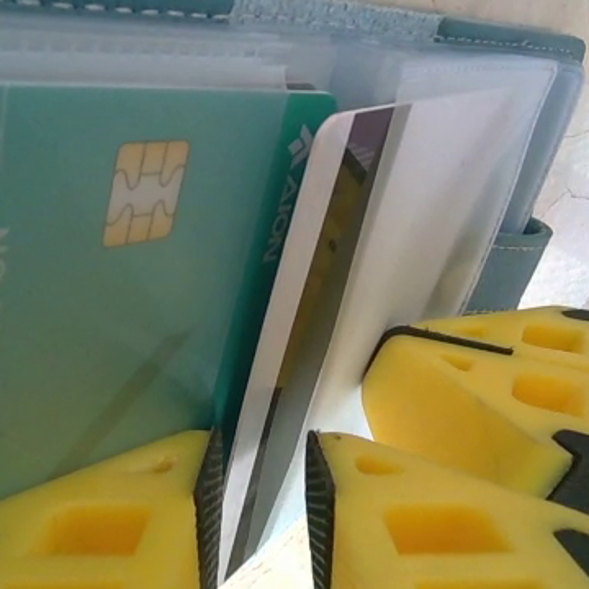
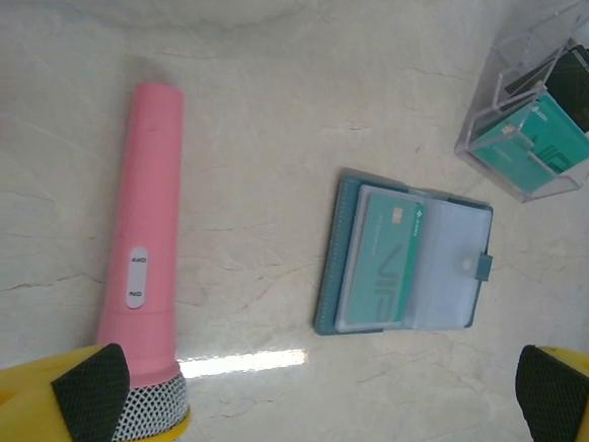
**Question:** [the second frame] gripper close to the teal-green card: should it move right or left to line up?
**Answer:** right

